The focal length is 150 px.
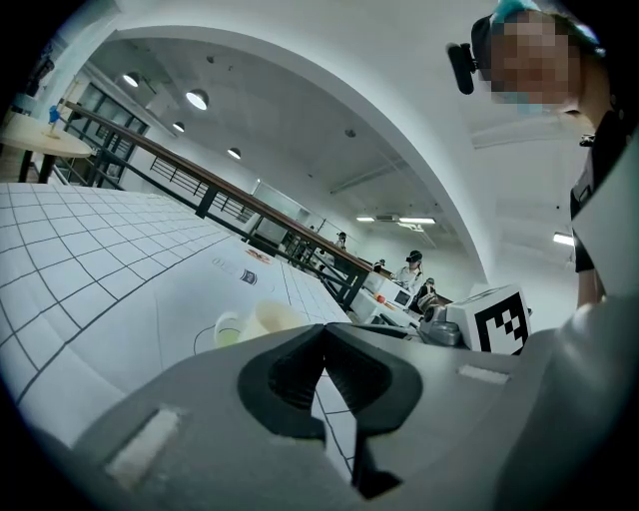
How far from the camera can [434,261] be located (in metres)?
3.308

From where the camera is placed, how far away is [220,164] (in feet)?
11.514

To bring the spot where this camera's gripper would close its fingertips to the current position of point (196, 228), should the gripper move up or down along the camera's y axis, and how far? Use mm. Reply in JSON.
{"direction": "up", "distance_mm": 149}

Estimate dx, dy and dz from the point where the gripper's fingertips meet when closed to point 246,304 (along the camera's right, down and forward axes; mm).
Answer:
(-166, 57, 182)

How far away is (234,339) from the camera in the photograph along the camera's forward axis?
0.645 feet

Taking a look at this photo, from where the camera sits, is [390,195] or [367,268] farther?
[390,195]

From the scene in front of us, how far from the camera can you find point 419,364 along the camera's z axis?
0.163 feet

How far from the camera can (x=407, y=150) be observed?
1.023 meters

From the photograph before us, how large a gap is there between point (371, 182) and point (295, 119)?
220.2 centimetres

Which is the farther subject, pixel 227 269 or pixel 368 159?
pixel 368 159

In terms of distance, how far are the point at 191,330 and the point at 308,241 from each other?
0.840 meters

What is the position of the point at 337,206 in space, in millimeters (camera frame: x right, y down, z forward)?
(558, -1517, 4709)

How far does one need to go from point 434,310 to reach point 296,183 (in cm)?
472.2

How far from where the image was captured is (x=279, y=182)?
161.51 inches

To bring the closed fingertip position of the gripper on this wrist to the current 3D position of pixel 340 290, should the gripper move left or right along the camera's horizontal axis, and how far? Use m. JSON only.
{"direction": "right", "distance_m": 0.163}

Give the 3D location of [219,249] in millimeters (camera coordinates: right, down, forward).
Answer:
(-341, -13, 450)

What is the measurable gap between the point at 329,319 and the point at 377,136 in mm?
2816

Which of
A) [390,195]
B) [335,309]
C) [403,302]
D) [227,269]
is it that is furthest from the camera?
[390,195]

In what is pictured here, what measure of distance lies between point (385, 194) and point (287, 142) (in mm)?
2849

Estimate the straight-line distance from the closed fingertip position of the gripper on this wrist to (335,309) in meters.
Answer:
0.483

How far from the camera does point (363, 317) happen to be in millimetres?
1148

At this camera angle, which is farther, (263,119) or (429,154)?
(263,119)

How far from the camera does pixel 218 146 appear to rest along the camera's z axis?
130.77 inches

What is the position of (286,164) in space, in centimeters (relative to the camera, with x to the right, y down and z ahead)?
(-102.7, -264.4, 403.1)

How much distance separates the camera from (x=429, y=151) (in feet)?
3.363

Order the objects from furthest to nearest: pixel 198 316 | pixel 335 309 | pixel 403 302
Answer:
pixel 403 302, pixel 335 309, pixel 198 316

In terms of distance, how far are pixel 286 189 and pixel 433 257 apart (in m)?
4.522
